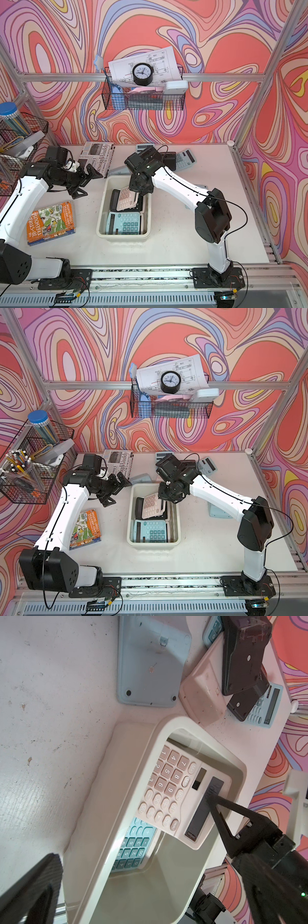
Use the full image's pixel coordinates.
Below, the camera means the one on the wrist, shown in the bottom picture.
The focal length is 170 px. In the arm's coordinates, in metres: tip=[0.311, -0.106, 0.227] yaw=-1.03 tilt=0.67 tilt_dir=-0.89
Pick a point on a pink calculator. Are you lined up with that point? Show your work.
Pink calculator: pixel (168, 791)
Where the gripper would land if lowered straight down: (70, 758)
Offset right in the image ≈ 0.107 m
Offset up in the image ≈ -0.045 m
Image right, in the arm's axes = (cos(yaw), sin(yaw)) = (cos(-1.03), sin(-1.03)) = (0.515, -0.857)
Image up, in the arm's axes = (-sin(yaw), cos(yaw)) = (0.857, 0.515)
Move = offset right × image right + offset up × image up = 0.107 × (0.515, -0.857) + (-0.045) × (0.857, 0.515) = (0.017, -0.115) m
Target = tip + move = (0.311, -0.106) + (0.017, -0.115) = (0.328, -0.221) m
Length of the move = √(0.017² + (-0.115)²) = 0.116 m
Lined up (within 0.02 m)? 0.116 ≥ 0.02, so no
